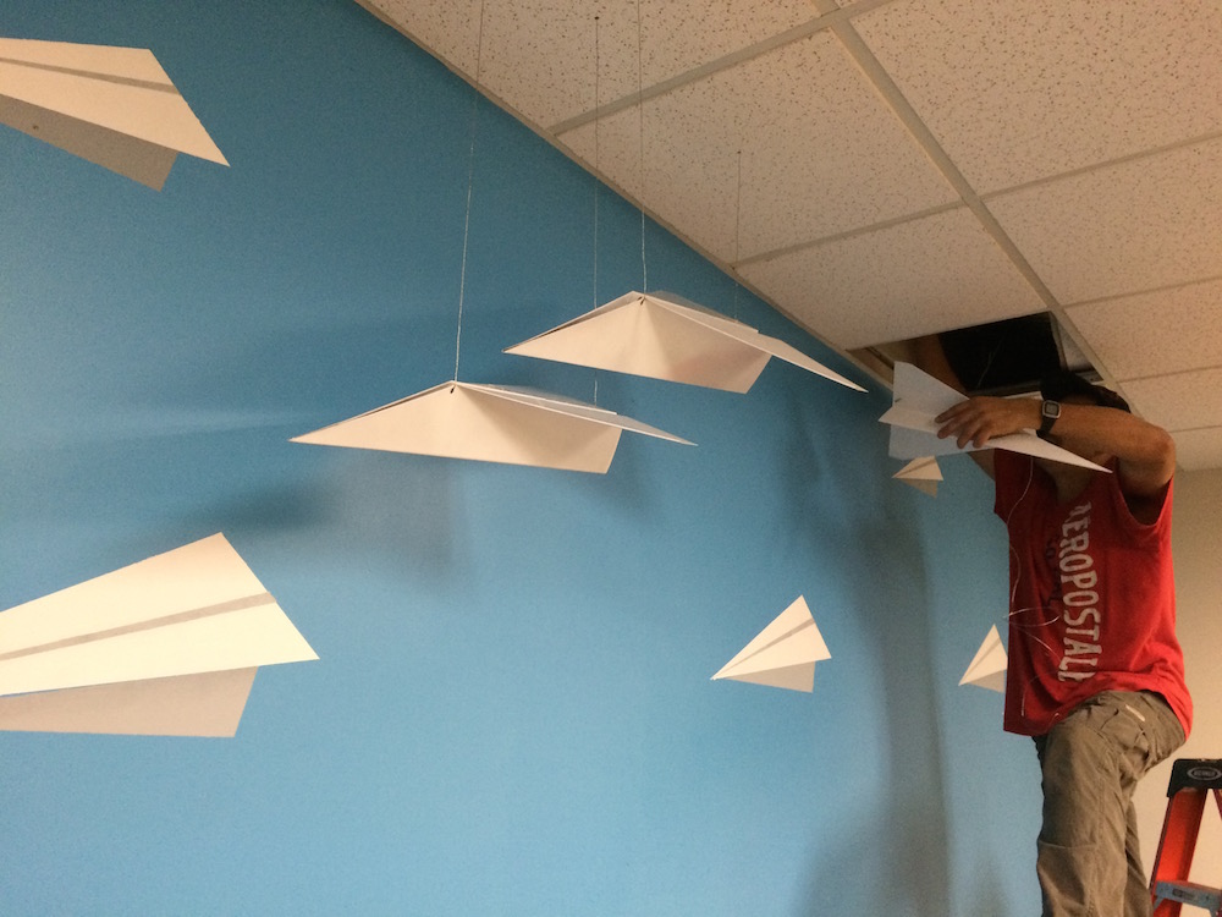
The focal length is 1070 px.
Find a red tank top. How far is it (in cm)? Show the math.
Location: (1084, 599)
Edge pixels: (1028, 457), (1104, 690)
Apparent span = sqrt((1104 - 1028)^2 + (690 - 457)^2) = 245 px
True span ≈ 46.2 cm
Distance = focal length * true span / apparent span = 1070 * 46.2 / 245 = 201.8 cm
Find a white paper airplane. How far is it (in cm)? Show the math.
Location: (490, 429)
Edge pixels: (296, 437), (688, 444)
Apparent span = sqrt((688 - 296)^2 + (444 - 437)^2) = 392 px
True span ≈ 40.8 cm
Distance = focal length * true span / apparent span = 1070 * 40.8 / 392 = 111.4 cm
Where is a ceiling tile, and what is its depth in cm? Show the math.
Location: (781, 153)
Edge pixels: (561, 138), (931, 164)
Apparent span = sqrt((931 - 561)^2 + (164 - 138)^2) = 371 px
True span ≈ 53.9 cm
Distance = focal length * true span / apparent span = 1070 * 53.9 / 371 = 155.5 cm
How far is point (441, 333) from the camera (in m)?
1.342
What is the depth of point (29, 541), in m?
0.989
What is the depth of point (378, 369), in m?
1.266
